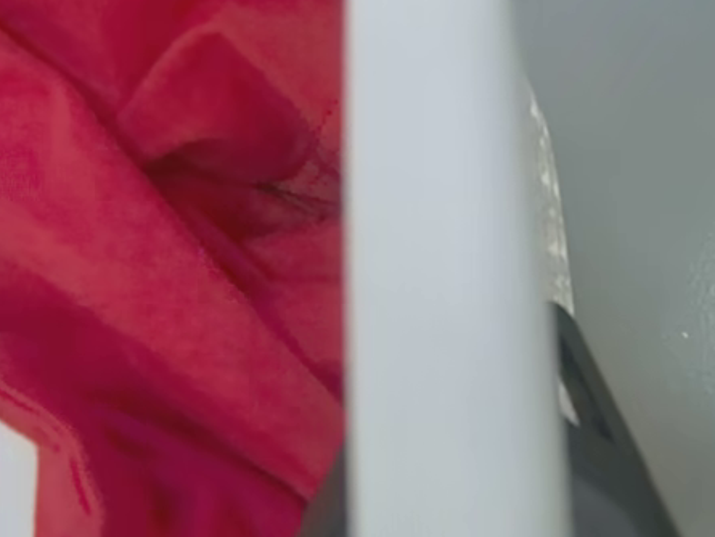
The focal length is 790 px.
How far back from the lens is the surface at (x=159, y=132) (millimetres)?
It's about 157 millimetres away.
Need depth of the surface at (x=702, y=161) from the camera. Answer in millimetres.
Roughly 173 millimetres from the viewpoint.
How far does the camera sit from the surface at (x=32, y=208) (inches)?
5.8 inches from the camera.
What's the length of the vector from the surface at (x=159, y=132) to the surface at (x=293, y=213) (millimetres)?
~31 millimetres
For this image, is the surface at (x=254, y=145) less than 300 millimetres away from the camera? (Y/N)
Y
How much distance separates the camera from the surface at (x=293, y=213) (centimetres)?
Its depth is about 17.0 centimetres.
